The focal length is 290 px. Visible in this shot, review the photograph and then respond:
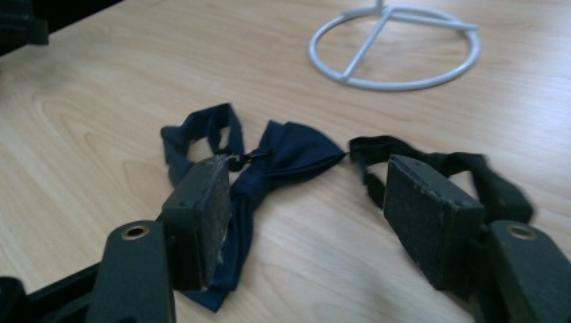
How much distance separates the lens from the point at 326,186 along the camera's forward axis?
16.4 cm

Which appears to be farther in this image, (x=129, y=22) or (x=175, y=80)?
(x=129, y=22)

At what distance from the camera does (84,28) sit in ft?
1.28

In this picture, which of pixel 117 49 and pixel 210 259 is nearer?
pixel 210 259

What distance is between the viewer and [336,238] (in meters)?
0.14

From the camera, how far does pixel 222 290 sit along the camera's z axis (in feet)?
0.43

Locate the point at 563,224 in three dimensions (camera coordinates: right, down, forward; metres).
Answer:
(0.127, 0.029, 0.133)

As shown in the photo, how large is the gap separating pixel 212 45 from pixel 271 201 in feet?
0.68

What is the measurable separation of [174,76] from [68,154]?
0.11 m

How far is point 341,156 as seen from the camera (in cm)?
17.1

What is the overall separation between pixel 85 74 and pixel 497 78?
368 millimetres

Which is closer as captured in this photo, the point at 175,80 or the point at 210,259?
the point at 210,259

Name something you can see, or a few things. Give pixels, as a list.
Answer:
- navy bow tie [290,148]

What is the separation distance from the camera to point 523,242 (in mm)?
61

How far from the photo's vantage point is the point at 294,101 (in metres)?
0.22

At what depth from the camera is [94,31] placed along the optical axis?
1.233ft

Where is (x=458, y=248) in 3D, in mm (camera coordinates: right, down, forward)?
(42, 21, 70)

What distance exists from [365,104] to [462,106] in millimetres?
62
